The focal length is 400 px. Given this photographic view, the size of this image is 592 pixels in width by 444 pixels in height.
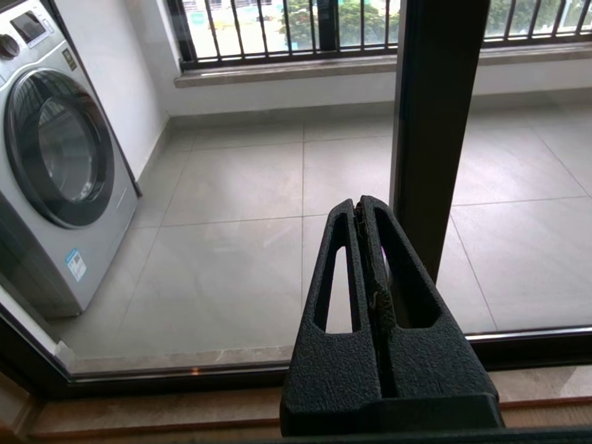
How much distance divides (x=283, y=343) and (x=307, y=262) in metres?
0.375

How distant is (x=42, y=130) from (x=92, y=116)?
27.7cm

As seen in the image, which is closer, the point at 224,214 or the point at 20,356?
the point at 20,356

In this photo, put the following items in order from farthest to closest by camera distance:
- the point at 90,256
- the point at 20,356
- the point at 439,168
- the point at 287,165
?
1. the point at 287,165
2. the point at 90,256
3. the point at 20,356
4. the point at 439,168

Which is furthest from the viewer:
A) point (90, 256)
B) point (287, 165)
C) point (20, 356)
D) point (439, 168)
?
point (287, 165)

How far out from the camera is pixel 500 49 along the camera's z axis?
2.224 metres

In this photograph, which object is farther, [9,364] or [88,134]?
[88,134]

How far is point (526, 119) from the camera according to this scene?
83.64 inches

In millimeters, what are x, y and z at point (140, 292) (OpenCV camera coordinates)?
(-599, 274, 1579)

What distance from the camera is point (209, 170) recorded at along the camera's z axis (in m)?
2.101

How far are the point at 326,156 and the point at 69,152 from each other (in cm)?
118.5

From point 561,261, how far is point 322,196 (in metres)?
1.060

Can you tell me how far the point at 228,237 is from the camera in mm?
1761

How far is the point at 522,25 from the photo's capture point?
2.178 meters

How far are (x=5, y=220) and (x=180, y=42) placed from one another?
1.600 meters

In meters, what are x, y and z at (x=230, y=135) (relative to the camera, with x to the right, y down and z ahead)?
(-0.369, -0.494, 2.309)

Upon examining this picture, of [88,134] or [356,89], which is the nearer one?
[88,134]

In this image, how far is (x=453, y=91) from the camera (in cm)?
54.8

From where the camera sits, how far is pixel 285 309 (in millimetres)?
1485

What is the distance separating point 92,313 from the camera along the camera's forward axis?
1.532 metres

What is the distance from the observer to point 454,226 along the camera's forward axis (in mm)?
1701

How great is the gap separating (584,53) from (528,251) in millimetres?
1368

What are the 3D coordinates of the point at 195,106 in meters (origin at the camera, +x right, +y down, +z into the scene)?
(-0.619, -0.713, 2.505)
